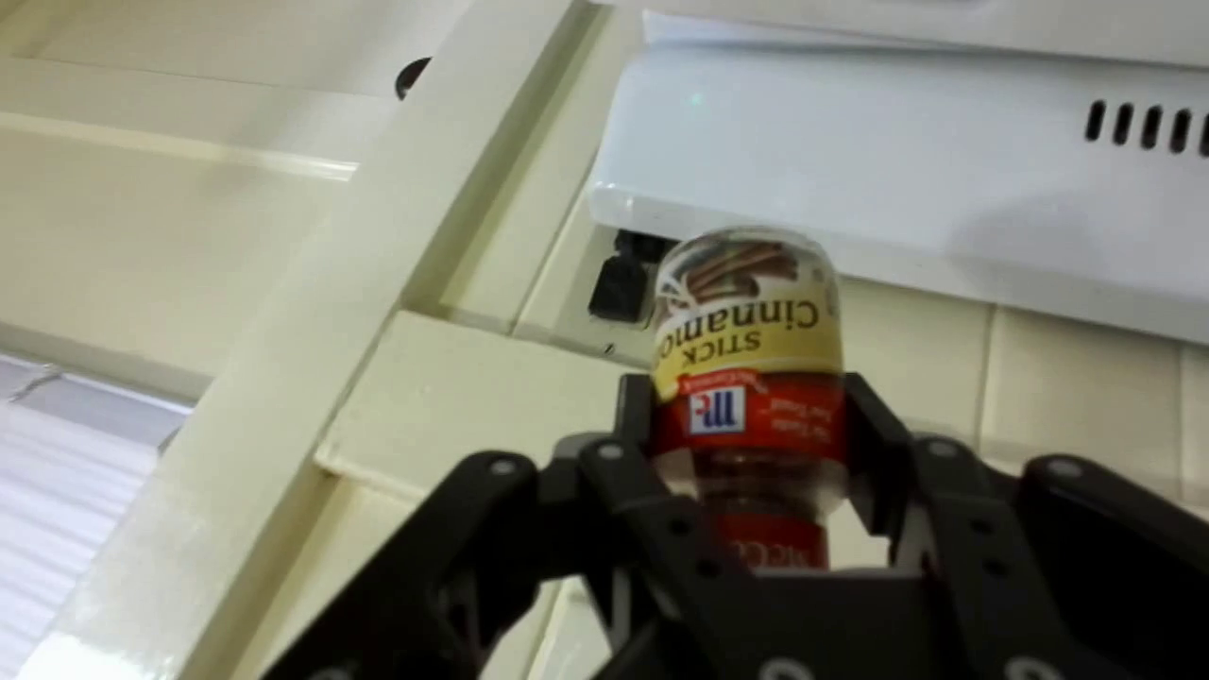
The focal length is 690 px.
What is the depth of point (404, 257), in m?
0.432
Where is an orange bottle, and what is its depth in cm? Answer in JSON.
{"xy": [757, 416], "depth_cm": 13.6}
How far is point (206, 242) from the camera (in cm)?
71.0
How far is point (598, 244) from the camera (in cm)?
42.7
